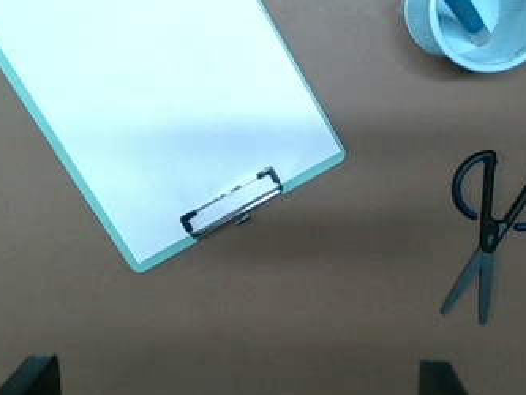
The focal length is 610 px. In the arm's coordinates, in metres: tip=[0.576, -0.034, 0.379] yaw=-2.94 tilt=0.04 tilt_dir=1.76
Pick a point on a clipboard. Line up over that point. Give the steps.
Clipboard: at (114, 7)
Spot straight below the gripper: (268, 152)
Error right in the picture ~ -0.129 m
Error up in the picture ~ 0.125 m
Picture right, in the arm's axes = (cos(yaw), sin(yaw)) = (cos(-2.94), sin(-2.94)) = (-0.980, -0.200)
Picture up, in the arm's axes = (-sin(yaw), cos(yaw)) = (0.200, -0.980)
Move = error right * picture right + error up * picture up = -0.129 * (-0.980, -0.200) + 0.125 * (0.200, -0.980) = (0.151, -0.097) m
Goal = tip + move = (0.576, -0.034) + (0.151, -0.097) = (0.727, -0.131) m
Length of the move = sqrt(0.151**2 + (-0.097)**2) = 0.179 m
Lined up before moving (within 0.02 m)? 0.179 >= 0.02, so no
